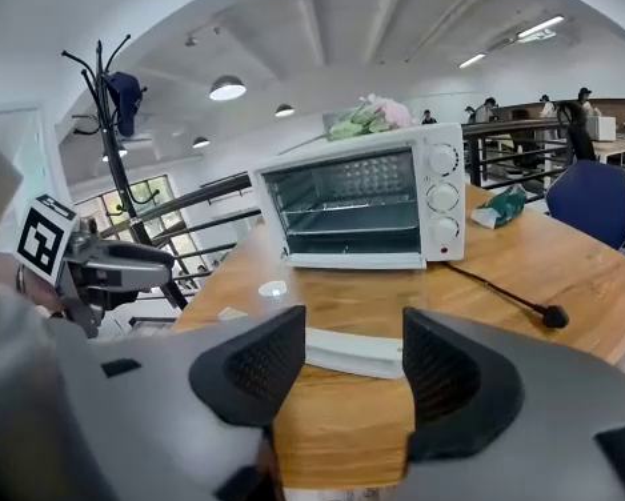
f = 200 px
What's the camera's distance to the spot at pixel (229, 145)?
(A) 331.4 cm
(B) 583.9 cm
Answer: B
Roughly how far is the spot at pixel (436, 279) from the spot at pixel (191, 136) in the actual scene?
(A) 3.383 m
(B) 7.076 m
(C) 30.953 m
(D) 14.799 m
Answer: B
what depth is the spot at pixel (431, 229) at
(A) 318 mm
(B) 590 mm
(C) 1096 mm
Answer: A
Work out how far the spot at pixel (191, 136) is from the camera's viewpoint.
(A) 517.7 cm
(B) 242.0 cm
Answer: A
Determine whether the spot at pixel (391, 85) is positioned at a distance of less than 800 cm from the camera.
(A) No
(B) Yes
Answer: B
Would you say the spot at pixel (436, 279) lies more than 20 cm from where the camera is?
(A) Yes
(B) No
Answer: A
